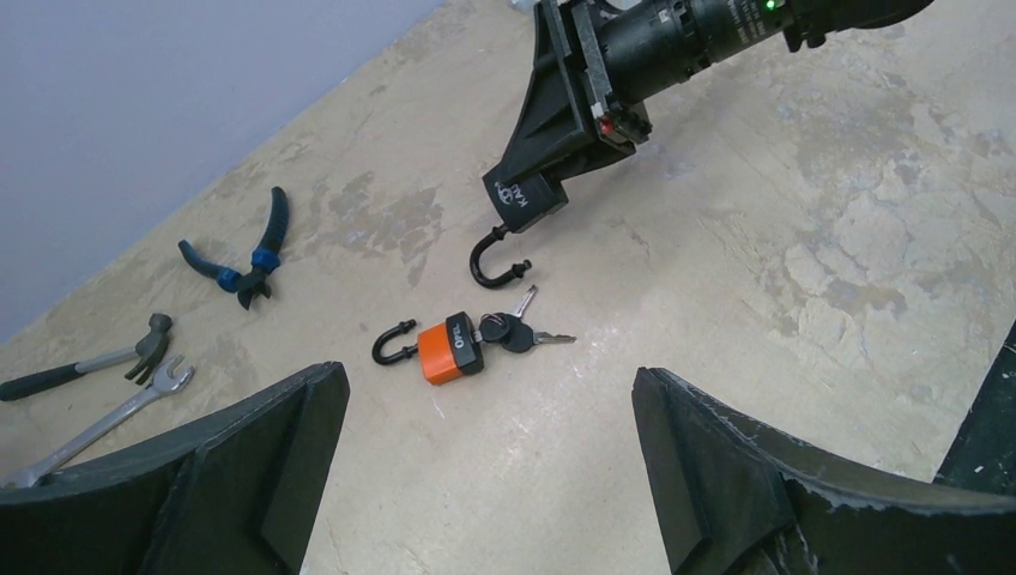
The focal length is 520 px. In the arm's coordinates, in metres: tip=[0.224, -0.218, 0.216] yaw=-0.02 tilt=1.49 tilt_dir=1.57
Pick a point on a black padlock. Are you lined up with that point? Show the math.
Black padlock: at (527, 199)
Spot straight below the gripper: (584, 530)
Error right in the image ≈ -0.016 m
Error up in the image ≈ 0.219 m
Image right, in the arm's axes = (cos(yaw), sin(yaw)) = (cos(-0.02), sin(-0.02)) = (1.000, -0.020)
Image up, in the arm's axes = (-sin(yaw), cos(yaw)) = (0.020, 1.000)
Move = error right * image right + error up * image up = -0.016 * (1.000, -0.020) + 0.219 * (0.020, 1.000) = (-0.012, 0.219) m
New position = tip + move = (0.224, -0.218) + (-0.012, 0.219) = (0.212, 0.001) m
Length of the move = sqrt((-0.012)^2 + 0.219^2) = 0.219 m
Lined up (within 0.02 m)? 0.219 >= 0.02, so no
